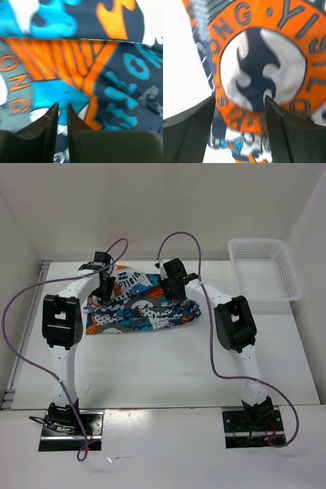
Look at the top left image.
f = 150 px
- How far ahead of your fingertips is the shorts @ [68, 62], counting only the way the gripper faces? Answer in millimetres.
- 33 mm
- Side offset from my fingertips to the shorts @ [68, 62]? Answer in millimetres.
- right 6 mm
